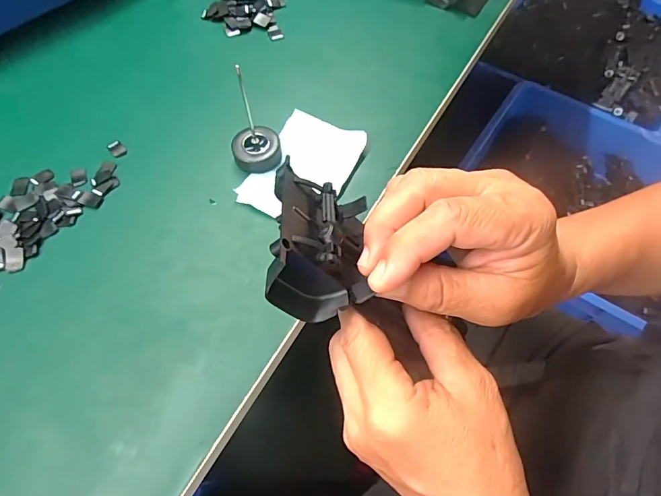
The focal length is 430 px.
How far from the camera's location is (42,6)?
415 millimetres

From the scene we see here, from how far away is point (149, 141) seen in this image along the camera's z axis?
0.352 m

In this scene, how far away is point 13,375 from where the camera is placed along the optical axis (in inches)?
10.05

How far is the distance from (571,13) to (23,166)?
4.469ft

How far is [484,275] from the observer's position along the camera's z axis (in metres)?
0.196

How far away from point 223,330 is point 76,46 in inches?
12.84

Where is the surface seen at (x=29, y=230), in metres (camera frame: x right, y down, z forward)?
(-0.212, -0.013, 0.300)

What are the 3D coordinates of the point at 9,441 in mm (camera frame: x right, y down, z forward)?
(-179, 108, 238)

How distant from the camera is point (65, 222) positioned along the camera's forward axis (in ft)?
1.009

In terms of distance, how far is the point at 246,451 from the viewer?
1.716 ft

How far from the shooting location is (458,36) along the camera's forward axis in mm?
427

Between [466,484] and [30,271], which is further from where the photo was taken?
[30,271]

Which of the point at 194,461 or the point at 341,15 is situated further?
the point at 341,15

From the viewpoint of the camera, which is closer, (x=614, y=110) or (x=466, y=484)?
(x=466, y=484)

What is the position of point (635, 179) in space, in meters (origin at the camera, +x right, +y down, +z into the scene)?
(0.717, -0.160, 1.001)

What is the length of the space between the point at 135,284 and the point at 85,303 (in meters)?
0.032

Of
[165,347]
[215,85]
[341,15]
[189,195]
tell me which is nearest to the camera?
[165,347]

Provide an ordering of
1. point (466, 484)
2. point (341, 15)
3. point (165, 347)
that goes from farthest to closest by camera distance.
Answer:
point (341, 15) → point (165, 347) → point (466, 484)

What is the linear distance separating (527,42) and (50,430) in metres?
1.260

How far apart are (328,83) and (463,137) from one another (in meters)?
0.884

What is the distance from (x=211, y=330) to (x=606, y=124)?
109.3 cm

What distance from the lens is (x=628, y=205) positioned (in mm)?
279

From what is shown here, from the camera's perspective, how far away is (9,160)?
0.334 metres
